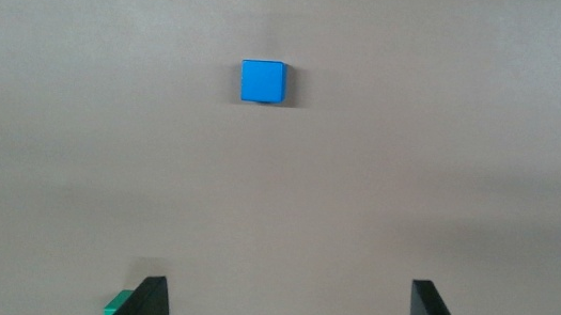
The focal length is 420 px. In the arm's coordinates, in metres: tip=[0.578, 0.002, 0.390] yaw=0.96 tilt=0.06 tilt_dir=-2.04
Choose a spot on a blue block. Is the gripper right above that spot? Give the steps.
Blue block: at (262, 78)
Where the gripper would land: (327, 147)
Error right in the picture ≈ -0.075 m
Error up in the picture ≈ 0.092 m
Picture right, in the arm's axes = (cos(yaw), sin(yaw)) = (cos(0.96), sin(0.96)) = (0.574, 0.819)
Picture up, in the arm's axes = (-sin(yaw), cos(yaw)) = (-0.819, 0.574)
Move = error right × picture right + error up × picture up = -0.075 × (0.574, 0.819) + 0.092 × (-0.819, 0.574) = (-0.118, -0.009) m
New position = tip + move = (0.578, 0.002) + (-0.118, -0.009) = (0.460, -0.007) m
Length of the move = √((-0.118)² + (-0.009)²) = 0.118 m
Lined up (within 0.02 m)? 0.118 ≥ 0.02, so no
